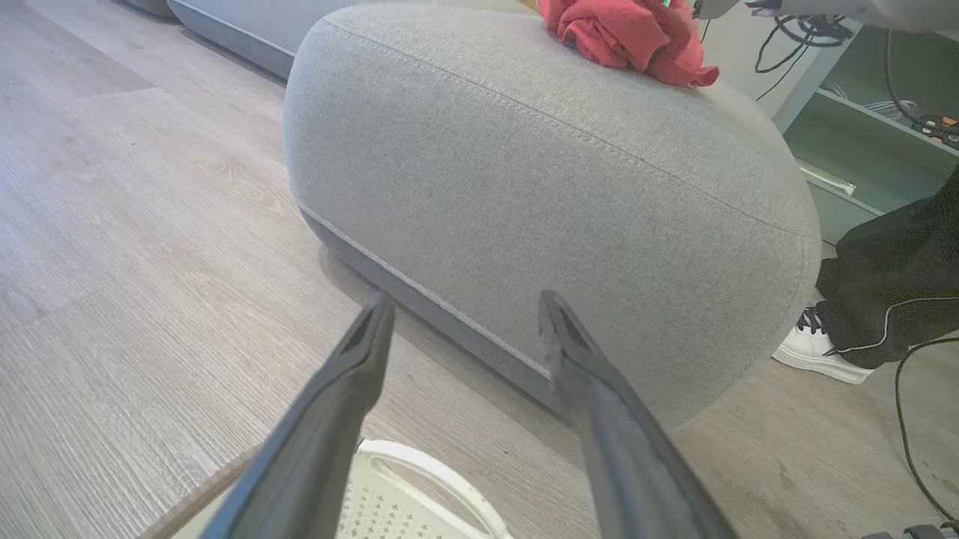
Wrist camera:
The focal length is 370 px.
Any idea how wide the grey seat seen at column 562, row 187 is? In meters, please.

Somewhere near 0.327 meters.

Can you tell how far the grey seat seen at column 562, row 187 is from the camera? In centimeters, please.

Looks like 28.3 centimeters.

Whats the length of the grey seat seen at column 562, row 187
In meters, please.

It's 0.530 meters long.

